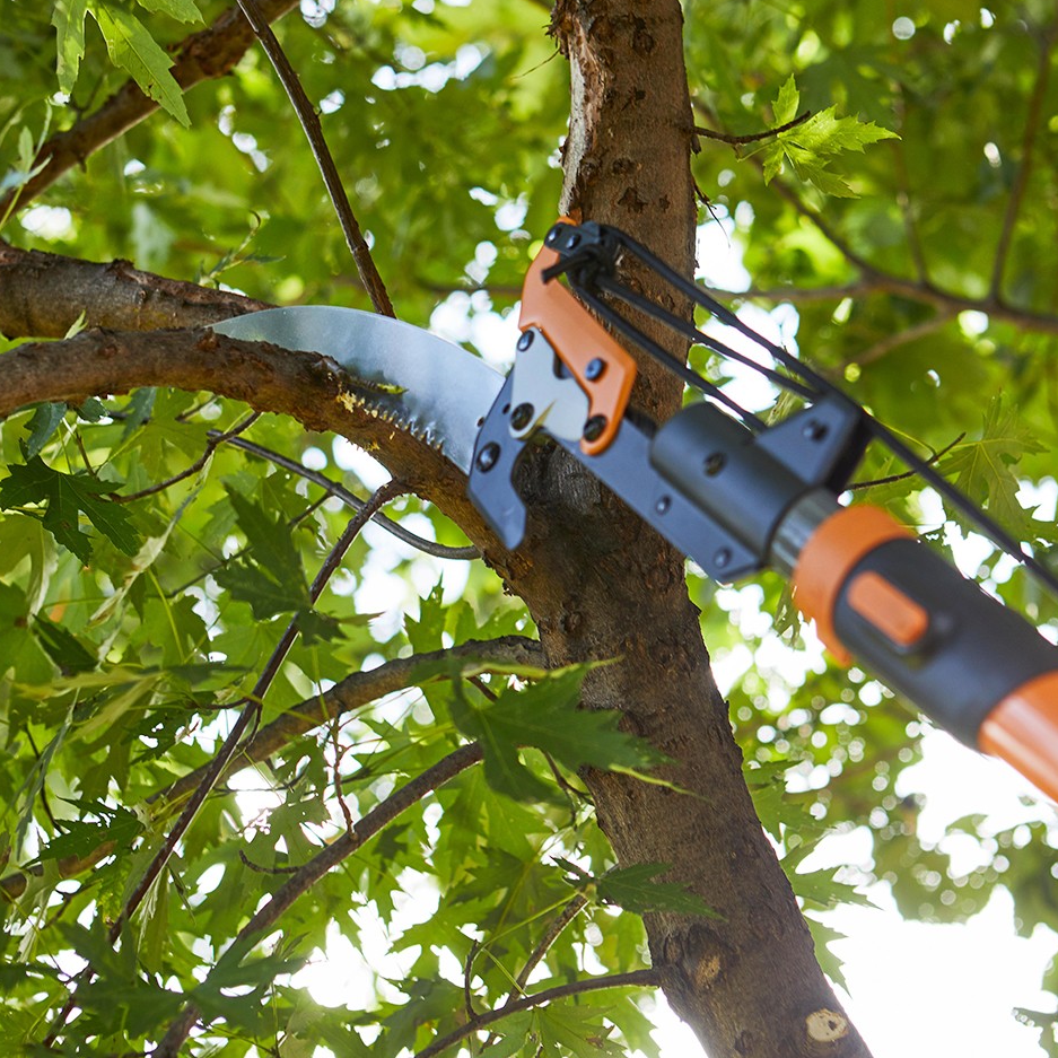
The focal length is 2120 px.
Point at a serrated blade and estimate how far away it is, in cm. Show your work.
Pixel: (390, 366)
Opposite edges: (215, 323), (486, 410)
Size in the image = √((486 − 215)² + (410 − 323)²) = 285 px
Actual size ≈ 22.6 cm
Depth = focal length × actual size ÷ size in the image = 2120 × 22.6 ÷ 285 = 168.1 cm
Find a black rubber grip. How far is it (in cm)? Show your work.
Pixel: (950, 640)
Opposite edges: (847, 575), (1019, 687)
Size in the image = √((1019 − 847)² + (687 − 575)²) = 205 px
Actual size ≈ 12.3 cm
Depth = focal length × actual size ÷ size in the image = 2120 × 12.3 ÷ 205 = 127.2 cm
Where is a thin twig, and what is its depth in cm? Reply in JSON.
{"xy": [202, 789], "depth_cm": 163.9}
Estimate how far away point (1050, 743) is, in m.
1.232
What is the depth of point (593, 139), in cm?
179.8
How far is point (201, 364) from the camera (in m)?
1.579
